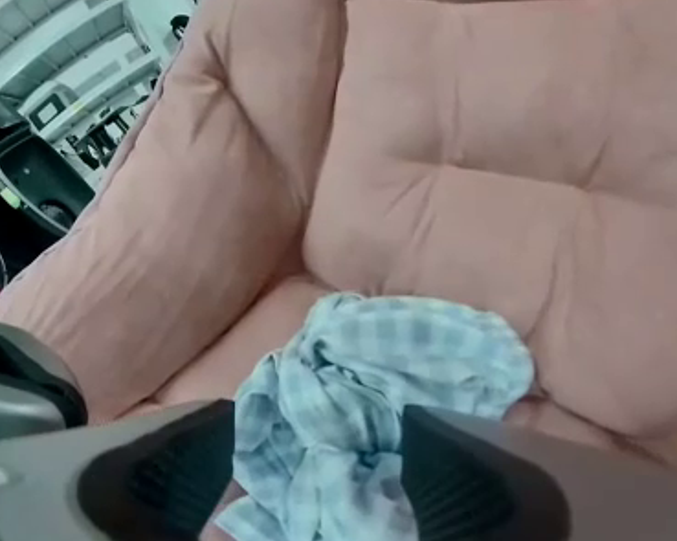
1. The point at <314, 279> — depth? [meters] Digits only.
0.306
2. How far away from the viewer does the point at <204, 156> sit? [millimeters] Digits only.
226
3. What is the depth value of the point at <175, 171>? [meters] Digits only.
0.218
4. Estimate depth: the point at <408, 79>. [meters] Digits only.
0.204
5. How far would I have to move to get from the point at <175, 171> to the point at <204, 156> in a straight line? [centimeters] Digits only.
3.0
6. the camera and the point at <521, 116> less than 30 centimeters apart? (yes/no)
Yes
